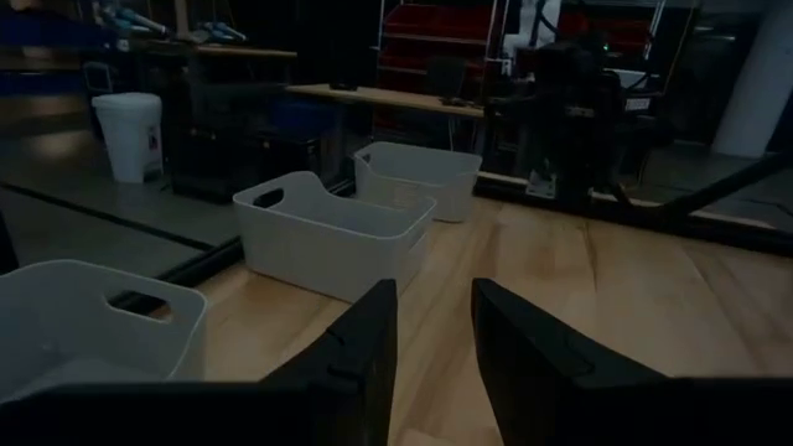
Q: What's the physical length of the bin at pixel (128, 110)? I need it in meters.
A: 0.641
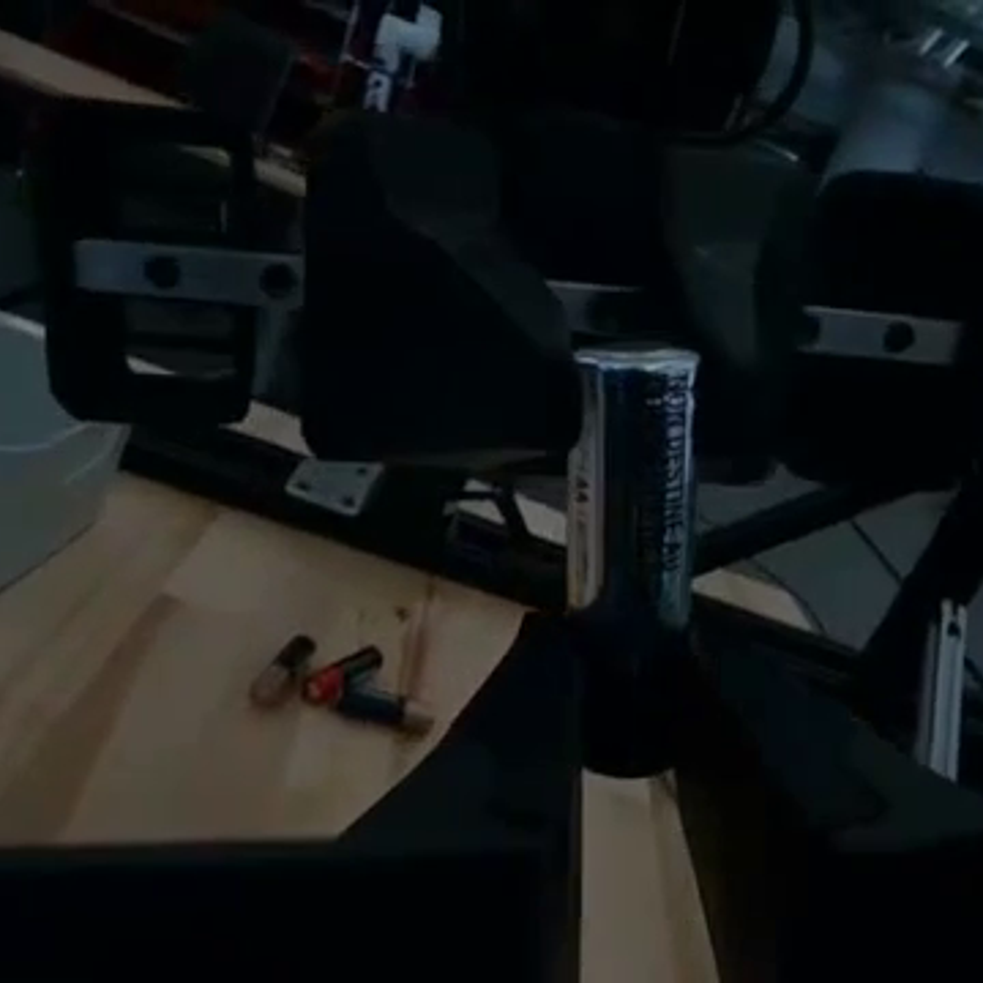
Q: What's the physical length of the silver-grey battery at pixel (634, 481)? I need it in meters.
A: 0.047
